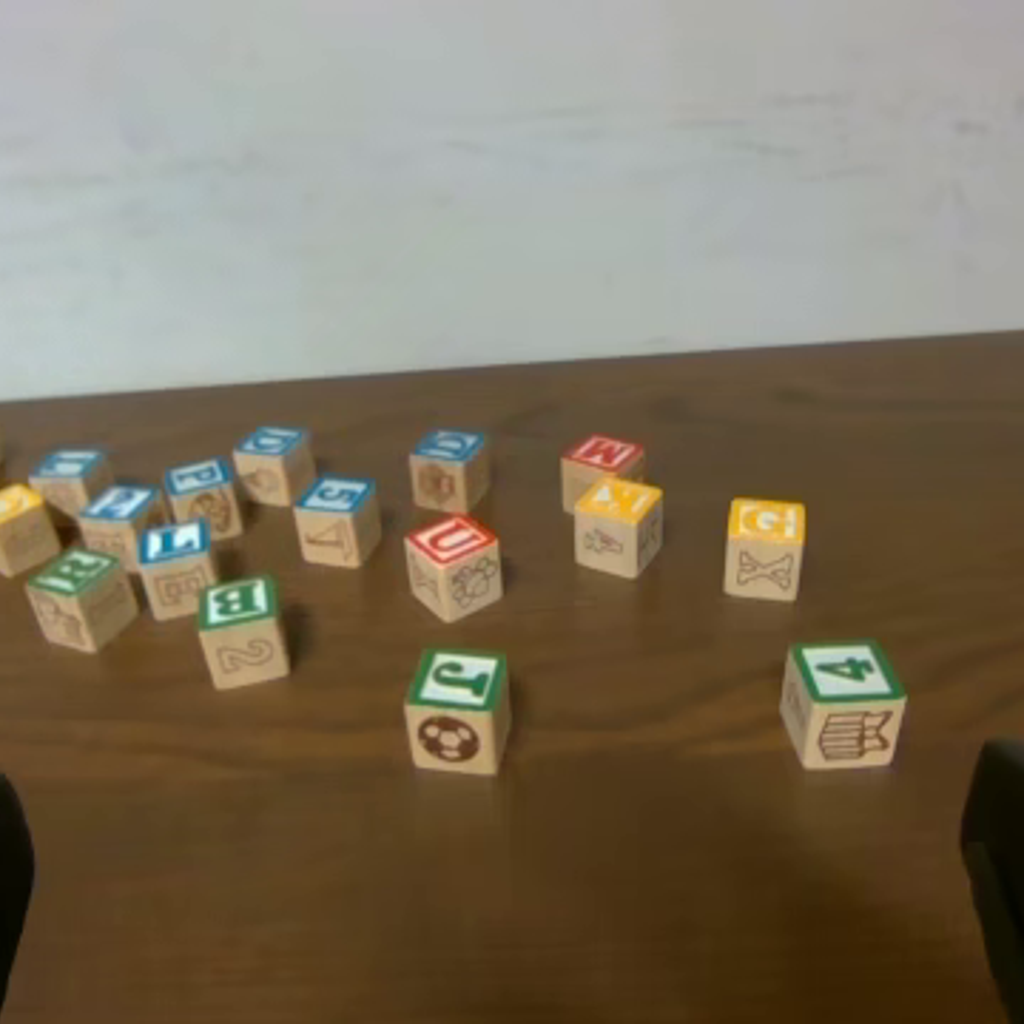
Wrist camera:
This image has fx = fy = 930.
[INFO] breadth of the wooden block at pixel (456, 550) (meters): 0.043
[INFO] grip width for the pale pineapple block at pixel (618, 507) (meters): 0.037
